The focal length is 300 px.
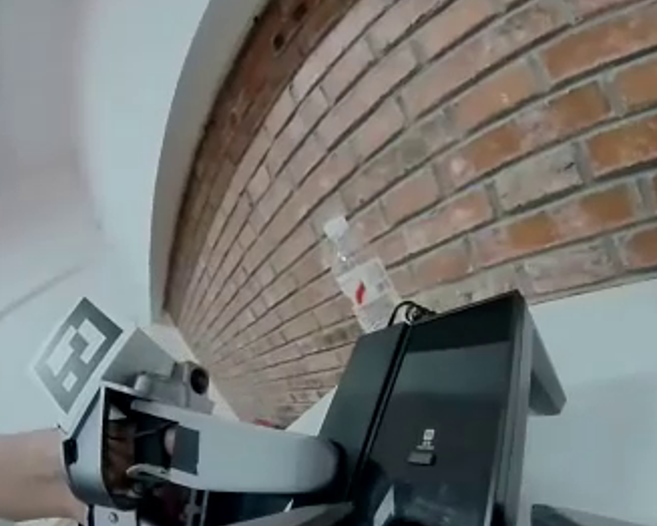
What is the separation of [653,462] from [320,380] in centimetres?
92.1

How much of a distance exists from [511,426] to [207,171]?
3.484 ft

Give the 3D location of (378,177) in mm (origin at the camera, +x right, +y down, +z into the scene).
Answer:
(77, -142, 515)

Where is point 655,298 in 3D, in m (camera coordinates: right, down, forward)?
(0.330, 0.010, 0.198)

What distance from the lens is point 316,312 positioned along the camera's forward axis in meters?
0.798

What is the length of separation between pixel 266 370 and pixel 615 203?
1294mm

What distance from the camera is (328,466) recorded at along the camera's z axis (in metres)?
0.116

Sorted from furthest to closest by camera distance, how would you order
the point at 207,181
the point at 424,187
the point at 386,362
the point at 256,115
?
1. the point at 207,181
2. the point at 256,115
3. the point at 424,187
4. the point at 386,362

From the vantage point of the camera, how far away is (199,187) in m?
1.072

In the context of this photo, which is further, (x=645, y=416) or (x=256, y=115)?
(x=256, y=115)

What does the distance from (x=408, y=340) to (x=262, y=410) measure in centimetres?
175.3

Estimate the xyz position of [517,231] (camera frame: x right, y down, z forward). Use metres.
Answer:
(0.241, -0.054, 0.358)

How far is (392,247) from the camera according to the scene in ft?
1.762

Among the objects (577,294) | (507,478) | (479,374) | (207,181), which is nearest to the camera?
(507,478)

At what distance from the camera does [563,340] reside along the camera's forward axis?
0.257m

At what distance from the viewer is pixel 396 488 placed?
0.089 m

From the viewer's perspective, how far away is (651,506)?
0.069 meters

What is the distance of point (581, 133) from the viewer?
0.269 metres

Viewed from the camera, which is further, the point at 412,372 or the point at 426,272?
the point at 426,272

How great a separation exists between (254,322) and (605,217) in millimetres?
1103

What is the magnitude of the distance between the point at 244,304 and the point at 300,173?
63.2cm

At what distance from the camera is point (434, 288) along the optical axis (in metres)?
0.490

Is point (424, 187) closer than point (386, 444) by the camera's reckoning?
No
